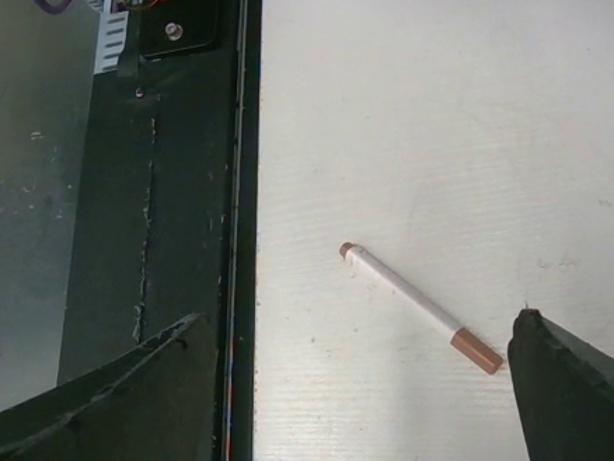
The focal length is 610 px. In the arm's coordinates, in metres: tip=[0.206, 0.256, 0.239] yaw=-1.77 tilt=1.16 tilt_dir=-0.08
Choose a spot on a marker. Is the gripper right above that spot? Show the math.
Marker: at (463, 341)
Spot straight below the gripper: (467, 380)
Offset right in the picture ≈ -0.001 m
Offset up in the picture ≈ 0.023 m
Picture right, in the arm's axes = (cos(yaw), sin(yaw)) = (cos(-1.77), sin(-1.77)) = (-0.198, -0.980)
Picture up, in the arm's axes = (-sin(yaw), cos(yaw)) = (0.980, -0.198)
Move = offset right × picture right + offset up × picture up = -0.001 × (-0.198, -0.980) + 0.023 × (0.980, -0.198) = (0.023, -0.004) m
Target = tip + move = (0.206, 0.256) + (0.023, -0.004) = (0.229, 0.252) m
Length of the move = √(0.023² + (-0.004)²) = 0.023 m
Lined up (within 0.02 m)? 0.023 ≥ 0.02, so no
